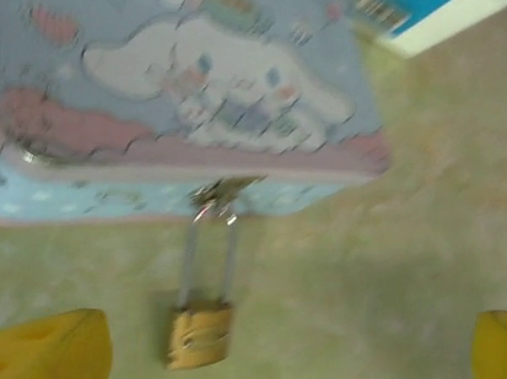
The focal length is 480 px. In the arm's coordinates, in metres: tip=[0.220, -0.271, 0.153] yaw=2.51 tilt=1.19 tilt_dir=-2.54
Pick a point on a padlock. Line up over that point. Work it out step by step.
Padlock: pixel (200, 334)
Spot straight below the gripper: (66, 374)
Offset right in the image: about 0.047 m
Offset up in the image: about 0.019 m
Image right, in the arm's axes = (cos(yaw), sin(yaw)) = (cos(2.51), sin(2.51)) = (-0.807, 0.590)
Image up, in the arm's axes = (-sin(yaw), cos(yaw)) = (-0.590, -0.807)
Move = offset right * image right + offset up * image up = 0.047 * (-0.807, 0.590) + 0.019 * (-0.590, -0.807) = (-0.049, 0.012) m
Goal = tip + move = (0.220, -0.271) + (-0.049, 0.012) = (0.171, -0.259) m
Distance to move = sqrt((-0.049)^2 + 0.012^2) = 0.050 m
Lined up before moving (within 0.02 m)? 0.050 >= 0.02, so no
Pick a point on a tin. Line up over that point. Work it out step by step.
Tin: pixel (176, 81)
Spot straight below the gripper: (66, 374)
Offset right in the image: about -0.007 m (measured in the arm's xy plane; from this camera angle, the point appears right of the landing spot)
Offset up in the image: about 0.094 m
Image right, in the arm's axes = (cos(yaw), sin(yaw)) = (cos(2.51), sin(2.51)) = (-0.807, 0.590)
Image up, in the arm's axes = (-sin(yaw), cos(yaw)) = (-0.590, -0.807)
Move = offset right * image right + offset up * image up = -0.007 * (-0.807, 0.590) + 0.094 * (-0.590, -0.807) = (-0.050, -0.080) m
Goal = tip + move = (0.220, -0.271) + (-0.050, -0.080) = (0.170, -0.351) m
Distance to move = sqrt((-0.050)^2 + (-0.080)^2) = 0.094 m
Lined up before moving (within 0.02 m)? 0.094 >= 0.02, so no
